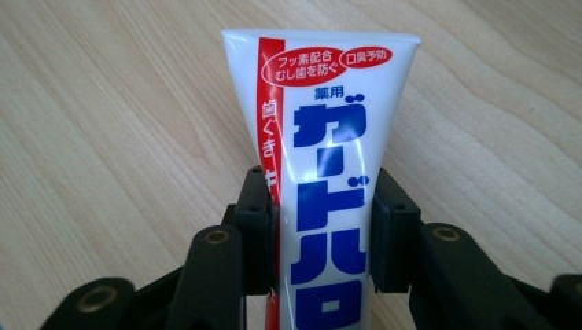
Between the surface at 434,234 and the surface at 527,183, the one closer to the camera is the surface at 434,234.
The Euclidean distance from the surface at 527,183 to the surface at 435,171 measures 3.7 cm.
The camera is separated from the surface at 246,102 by 7.7 cm.
